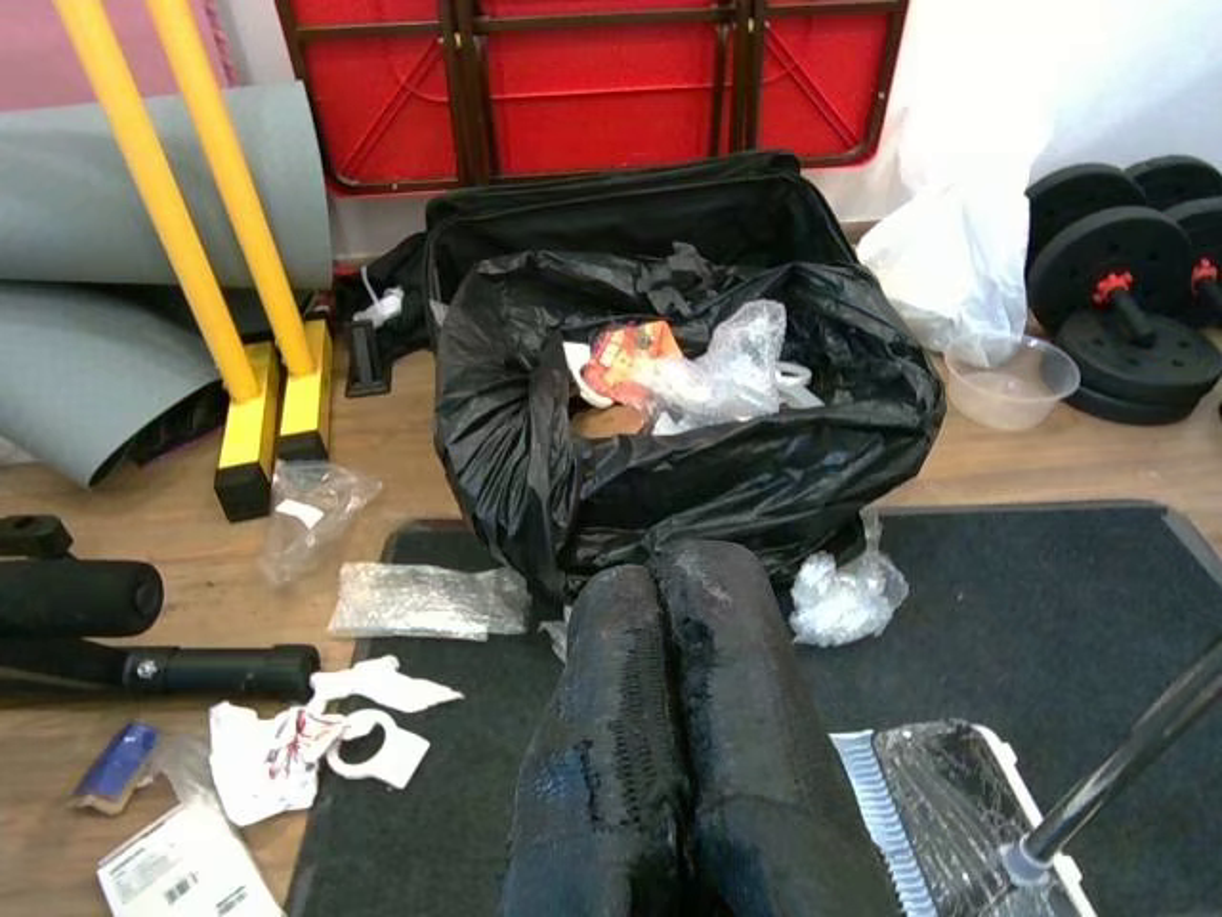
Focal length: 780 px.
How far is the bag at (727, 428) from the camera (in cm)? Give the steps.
Real span ≈ 48.9 cm
Opposite edges: (436, 425), (934, 431)
Span in the image = sqrt((934 - 436)^2 + (431 - 425)^2) = 498 px
Depth = focal length * real span / span in the image = 780 * 48.9 / 498 = 76.6 cm
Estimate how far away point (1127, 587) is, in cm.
85.6
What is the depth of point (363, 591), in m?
0.85
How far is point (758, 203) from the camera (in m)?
0.98
